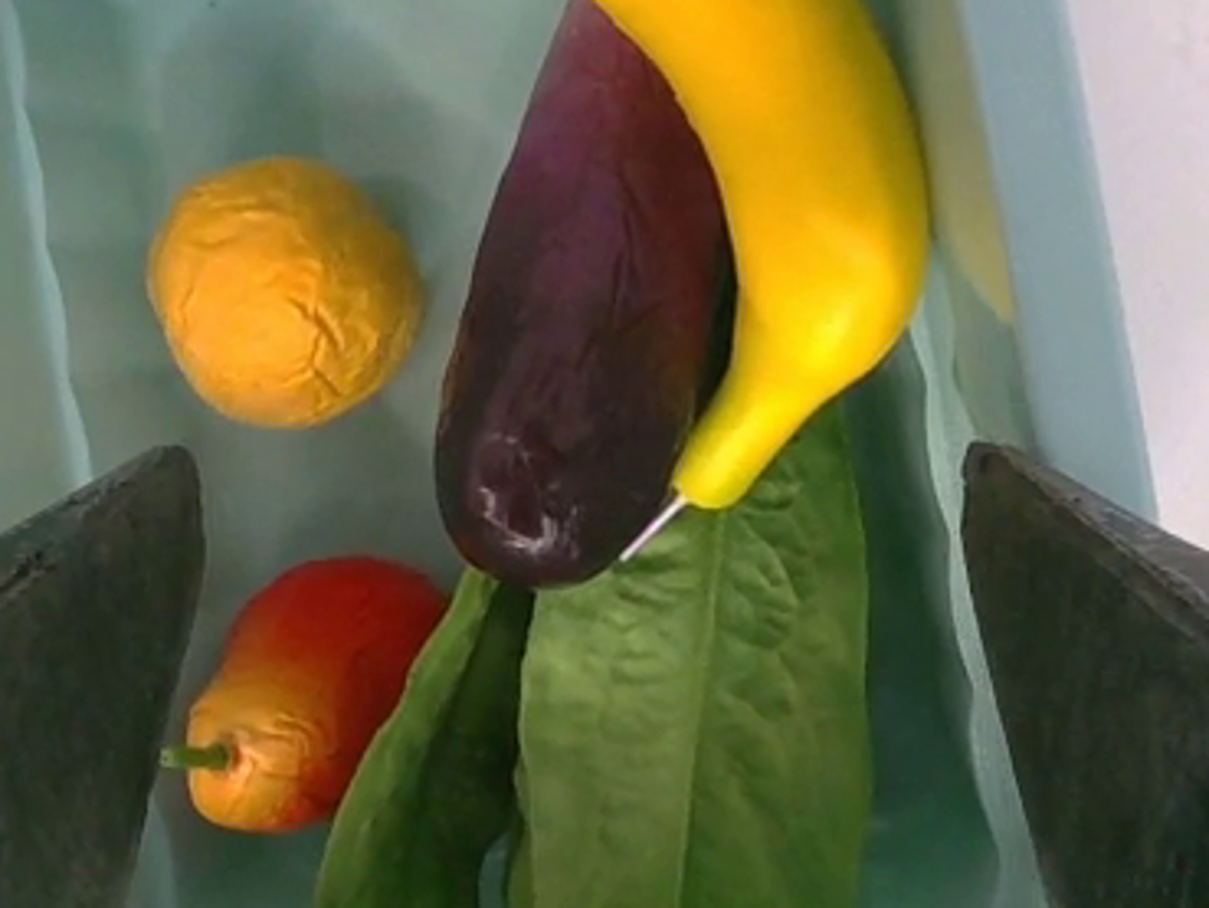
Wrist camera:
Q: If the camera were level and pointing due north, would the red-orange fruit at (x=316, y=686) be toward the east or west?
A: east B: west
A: B
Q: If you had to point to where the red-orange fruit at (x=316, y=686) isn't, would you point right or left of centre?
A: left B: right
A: B
